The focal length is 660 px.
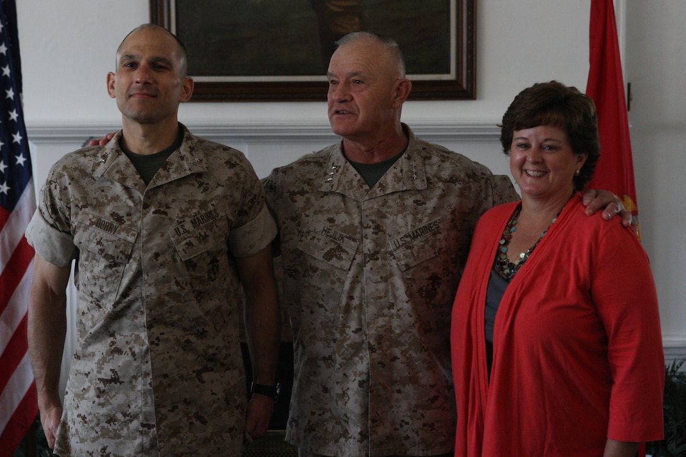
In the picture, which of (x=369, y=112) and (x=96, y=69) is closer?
(x=369, y=112)

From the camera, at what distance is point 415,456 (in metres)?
1.71

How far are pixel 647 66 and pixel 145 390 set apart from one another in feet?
9.31

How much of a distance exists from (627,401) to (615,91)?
1832 mm

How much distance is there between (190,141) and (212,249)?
0.28m

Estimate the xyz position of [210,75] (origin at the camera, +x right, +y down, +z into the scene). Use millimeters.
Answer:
(-654, -755, 3244)

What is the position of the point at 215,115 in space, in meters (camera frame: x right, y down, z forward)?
(-0.63, -0.56, 3.25)

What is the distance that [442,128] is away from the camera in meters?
3.15

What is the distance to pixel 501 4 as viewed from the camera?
319 centimetres

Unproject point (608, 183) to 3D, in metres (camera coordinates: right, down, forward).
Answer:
(1.12, -0.19, 2.78)

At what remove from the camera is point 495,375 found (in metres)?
1.43

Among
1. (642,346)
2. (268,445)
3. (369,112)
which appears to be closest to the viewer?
(642,346)

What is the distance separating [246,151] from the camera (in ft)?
10.6

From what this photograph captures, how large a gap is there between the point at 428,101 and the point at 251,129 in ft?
2.87

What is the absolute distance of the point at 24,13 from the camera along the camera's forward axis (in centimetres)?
324

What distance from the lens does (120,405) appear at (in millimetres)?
1527

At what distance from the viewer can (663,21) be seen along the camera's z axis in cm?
320

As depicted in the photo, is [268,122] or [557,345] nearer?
[557,345]

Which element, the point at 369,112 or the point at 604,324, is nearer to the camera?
the point at 604,324

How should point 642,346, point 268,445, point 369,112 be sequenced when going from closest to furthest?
point 642,346 → point 369,112 → point 268,445

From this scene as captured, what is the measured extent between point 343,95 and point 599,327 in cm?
87

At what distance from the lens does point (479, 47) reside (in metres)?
3.21

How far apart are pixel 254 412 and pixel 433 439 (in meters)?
0.47
